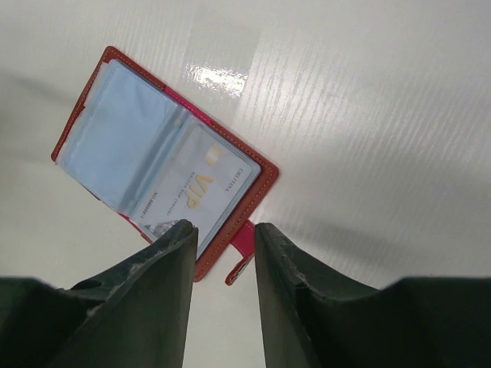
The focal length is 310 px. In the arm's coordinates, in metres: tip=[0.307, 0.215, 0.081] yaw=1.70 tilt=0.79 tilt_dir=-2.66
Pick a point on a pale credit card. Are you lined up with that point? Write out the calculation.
Pale credit card: at (205, 176)
Going straight down, the gripper lands at: (261, 203)
Gap right in the image ≈ -0.038 m
Gap up in the image ≈ 0.018 m
Image right, in the arm's axes = (cos(yaw), sin(yaw)) = (cos(1.70), sin(1.70)) = (-0.129, 0.992)
Image up, in the arm's axes = (-sin(yaw), cos(yaw)) = (-0.992, -0.129)
Move = gap right × image right + gap up × image up = -0.038 × (-0.129, 0.992) + 0.018 × (-0.992, -0.129) = (-0.013, -0.040) m
Target = tip + move = (0.307, 0.215) + (-0.013, -0.040) = (0.294, 0.175) m
Distance to move = √((-0.013)² + (-0.040)²) = 0.042 m
Lined up (within 0.02 m)? 0.042 ≥ 0.02, so no
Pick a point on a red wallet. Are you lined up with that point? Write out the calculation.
Red wallet: at (234, 226)
Going straight down, the gripper lands at: (261, 203)
Gap right in the image ≈ -0.017 m
Gap up in the image ≈ -0.016 m
Image right, in the arm's axes = (cos(yaw), sin(yaw)) = (cos(1.70), sin(1.70)) = (-0.129, 0.992)
Image up, in the arm's axes = (-sin(yaw), cos(yaw)) = (-0.992, -0.129)
Move = gap right × image right + gap up × image up = -0.017 × (-0.129, 0.992) + (-0.016) × (-0.992, -0.129) = (0.018, -0.015) m
Target = tip + move = (0.307, 0.215) + (0.018, -0.015) = (0.325, 0.200) m
Distance to move = √(0.018² + (-0.015)²) = 0.023 m
Lined up (within 0.02 m)? 0.023 ≥ 0.02, so no
